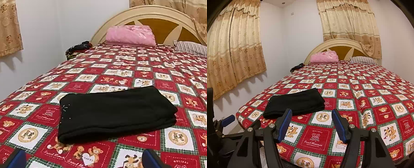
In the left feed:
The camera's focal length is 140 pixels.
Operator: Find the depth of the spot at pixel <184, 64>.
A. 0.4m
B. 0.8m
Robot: B
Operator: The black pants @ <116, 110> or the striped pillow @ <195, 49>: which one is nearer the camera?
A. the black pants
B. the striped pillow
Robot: A
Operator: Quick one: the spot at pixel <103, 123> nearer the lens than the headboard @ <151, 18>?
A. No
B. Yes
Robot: B
